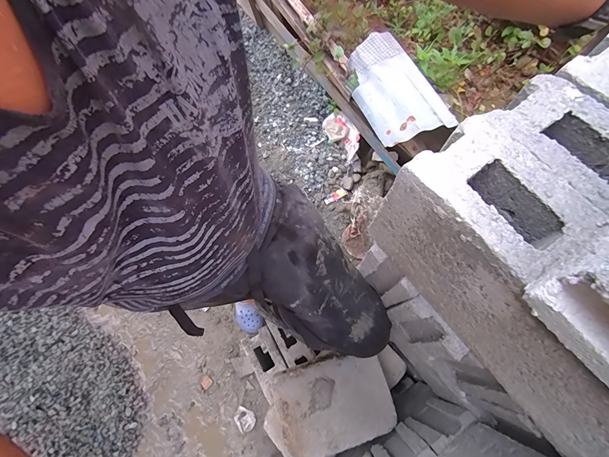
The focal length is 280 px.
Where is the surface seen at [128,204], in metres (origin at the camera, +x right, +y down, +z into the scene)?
(-0.151, -0.020, 0.244)

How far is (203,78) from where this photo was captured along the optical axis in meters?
0.207

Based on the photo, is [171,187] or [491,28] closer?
[171,187]

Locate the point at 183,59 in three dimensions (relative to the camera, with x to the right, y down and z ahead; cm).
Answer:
(-7.8, -10.9, 18.4)

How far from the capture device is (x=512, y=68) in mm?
1375

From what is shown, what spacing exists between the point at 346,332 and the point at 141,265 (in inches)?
14.22

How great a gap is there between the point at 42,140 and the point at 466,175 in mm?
306

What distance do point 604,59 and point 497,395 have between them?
0.423 m

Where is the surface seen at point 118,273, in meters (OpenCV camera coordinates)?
(-0.198, 0.048, 0.302)

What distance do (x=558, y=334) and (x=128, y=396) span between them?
1516mm

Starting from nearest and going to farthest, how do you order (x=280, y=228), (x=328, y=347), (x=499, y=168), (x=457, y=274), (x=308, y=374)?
(x=499, y=168) → (x=457, y=274) → (x=280, y=228) → (x=328, y=347) → (x=308, y=374)

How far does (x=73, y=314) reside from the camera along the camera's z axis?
130.8cm

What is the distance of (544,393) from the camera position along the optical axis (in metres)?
0.289

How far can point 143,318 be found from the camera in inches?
52.46

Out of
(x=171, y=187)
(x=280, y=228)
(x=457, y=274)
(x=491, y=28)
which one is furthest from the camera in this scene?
(x=491, y=28)

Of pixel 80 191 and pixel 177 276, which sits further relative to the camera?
pixel 177 276

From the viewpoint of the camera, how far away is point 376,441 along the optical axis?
0.659 m

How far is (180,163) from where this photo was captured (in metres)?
0.233

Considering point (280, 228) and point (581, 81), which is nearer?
point (581, 81)

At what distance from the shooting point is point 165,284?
33.8 centimetres

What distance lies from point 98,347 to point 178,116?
1.472 meters

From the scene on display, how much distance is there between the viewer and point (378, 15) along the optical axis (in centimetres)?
153.0

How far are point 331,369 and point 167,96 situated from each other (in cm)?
69.6
